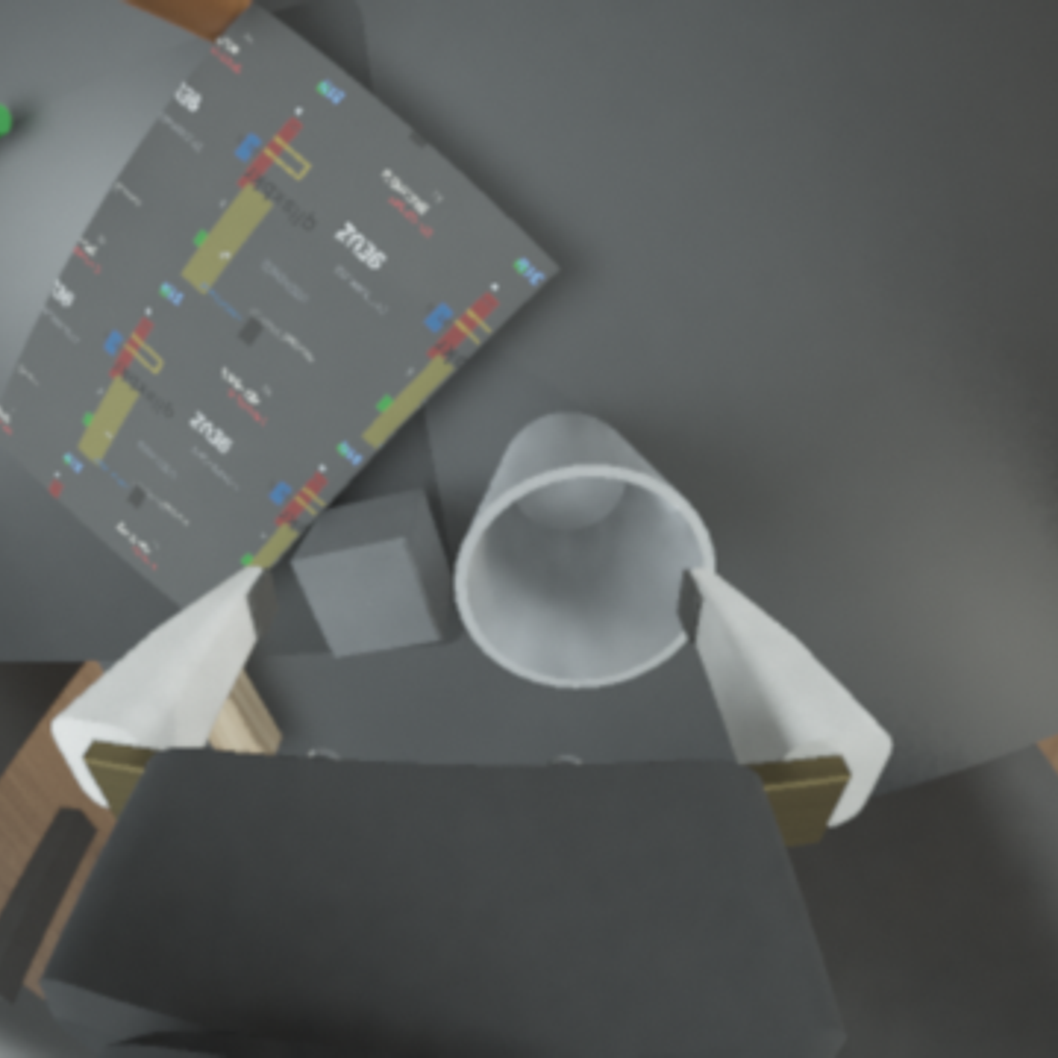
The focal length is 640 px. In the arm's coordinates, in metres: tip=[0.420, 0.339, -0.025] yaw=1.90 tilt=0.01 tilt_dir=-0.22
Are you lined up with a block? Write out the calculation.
Block: pixel (377, 574)
Going straight down, the gripper lands at: (479, 534)
Gap right in the picture: about -0.040 m
Gap up in the picture: about -0.034 m
Picture right, in the arm's axes = (cos(yaw), sin(yaw)) = (cos(1.90), sin(1.90)) = (-0.323, 0.946)
Picture up, in the arm's axes = (-sin(yaw), cos(yaw)) = (-0.946, -0.323)
Move = gap right * picture right + gap up * picture up = -0.040 * (-0.323, 0.946) + (-0.034) * (-0.946, -0.323) = (0.045, -0.027) m
Target = tip + move = (0.420, 0.339) + (0.045, -0.027) = (0.465, 0.312) m
Distance to move = sqrt(0.045^2 + (-0.027)^2) = 0.052 m
Lined up (within 0.02 m)? 0.052 >= 0.02, so no
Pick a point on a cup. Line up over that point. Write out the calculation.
Cup: pixel (577, 556)
Going straight down, the gripper lands at: (479, 534)
Gap right in the picture: about 0.034 m
Gap up in the picture: about -0.040 m
Picture right, in the arm's axes = (cos(yaw), sin(yaw)) = (cos(1.90), sin(1.90)) = (-0.323, 0.946)
Picture up, in the arm's axes = (-sin(yaw), cos(yaw)) = (-0.946, -0.323)
Move = gap right * picture right + gap up * picture up = 0.034 * (-0.323, 0.946) + (-0.040) * (-0.946, -0.323) = (0.027, 0.045) m
Target = tip + move = (0.420, 0.339) + (0.027, 0.045) = (0.447, 0.384) m
Distance to move = sqrt(0.027^2 + 0.045^2) = 0.052 m
Already lined up (within 0.02 m)? 0.052 >= 0.02, so no
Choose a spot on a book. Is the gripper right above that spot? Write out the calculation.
Book: pixel (254, 312)
Going straight down, the gripper lands at: (479, 534)
Gap right in the picture: about -0.085 m
Gap up in the picture: about 0.058 m
Picture right, in the arm's axes = (cos(yaw), sin(yaw)) = (cos(1.90), sin(1.90)) = (-0.323, 0.946)
Picture up, in the arm's axes = (-sin(yaw), cos(yaw)) = (-0.946, -0.323)
Move = gap right * picture right + gap up * picture up = -0.085 * (-0.323, 0.946) + 0.058 * (-0.946, -0.323) = (-0.027, -0.099) m
Target = tip + move = (0.420, 0.339) + (-0.027, -0.099) = (0.393, 0.240) m
Distance to move = sqrt((-0.027)^2 + (-0.099)^2) = 0.103 m
Lined up (within 0.02 m)? 0.103 >= 0.02, so no
